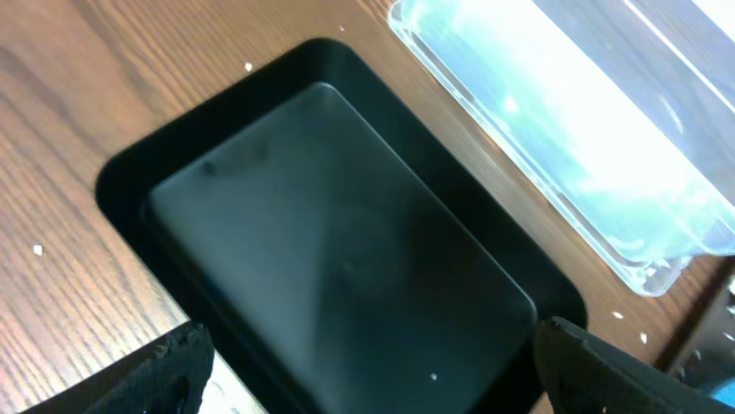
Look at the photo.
The Euclidean distance from the gripper fingertips to the shallow black rectangular tray near 315,229 is 0.168 m.
